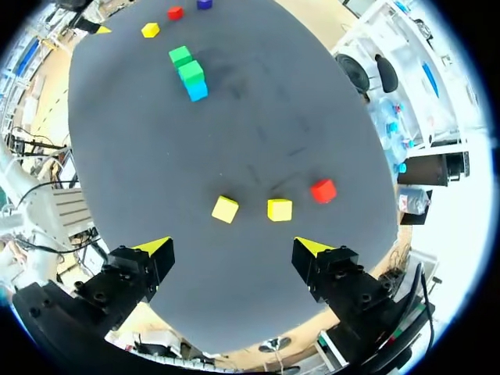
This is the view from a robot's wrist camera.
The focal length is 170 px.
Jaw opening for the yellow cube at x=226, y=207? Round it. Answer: ~3 cm
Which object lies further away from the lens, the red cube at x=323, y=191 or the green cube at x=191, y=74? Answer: The red cube
